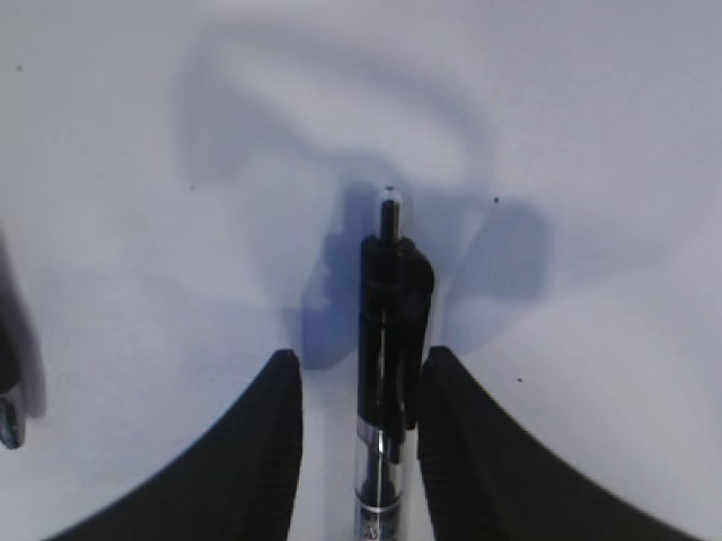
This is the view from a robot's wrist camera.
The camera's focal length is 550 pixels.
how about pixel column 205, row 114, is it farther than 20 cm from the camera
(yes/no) no
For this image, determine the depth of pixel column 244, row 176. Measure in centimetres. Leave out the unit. 11.5
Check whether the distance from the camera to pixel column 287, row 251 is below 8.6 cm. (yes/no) no
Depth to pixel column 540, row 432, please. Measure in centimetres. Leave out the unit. 14.2
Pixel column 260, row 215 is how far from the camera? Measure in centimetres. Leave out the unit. 11.8
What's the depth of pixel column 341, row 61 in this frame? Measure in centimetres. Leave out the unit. 10.8
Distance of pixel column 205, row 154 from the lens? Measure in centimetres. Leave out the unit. 11.3
